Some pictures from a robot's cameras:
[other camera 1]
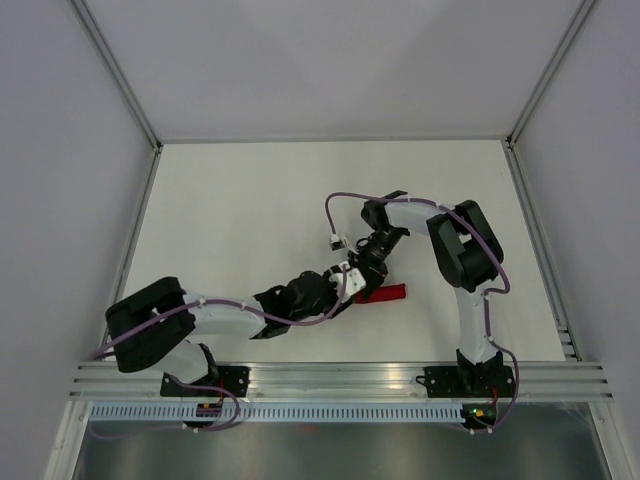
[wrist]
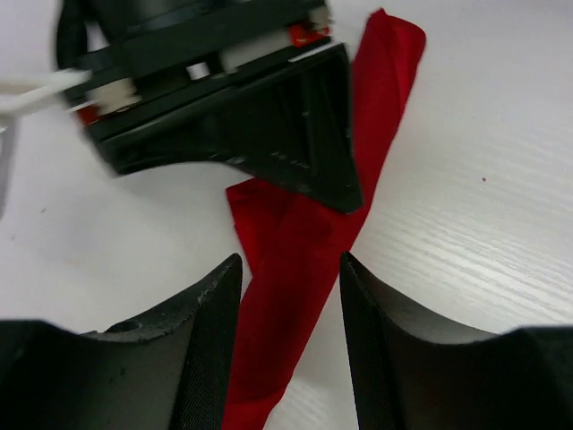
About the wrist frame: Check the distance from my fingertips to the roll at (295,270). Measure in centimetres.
Around 4.0 cm
